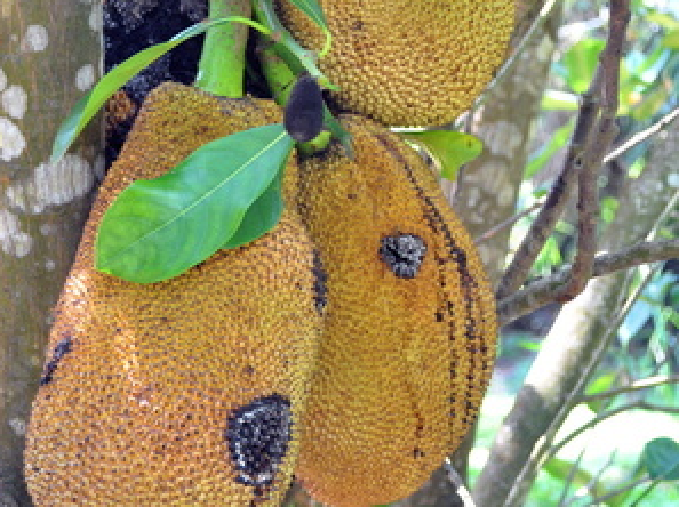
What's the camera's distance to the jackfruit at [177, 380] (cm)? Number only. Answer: 135.4
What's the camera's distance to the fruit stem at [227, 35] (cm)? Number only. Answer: 154.3
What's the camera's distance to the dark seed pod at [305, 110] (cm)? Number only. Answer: 134.5
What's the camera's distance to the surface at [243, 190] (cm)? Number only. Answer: 134.0
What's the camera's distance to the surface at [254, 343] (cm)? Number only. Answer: 138.9
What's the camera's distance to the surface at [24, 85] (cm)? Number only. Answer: 147.1
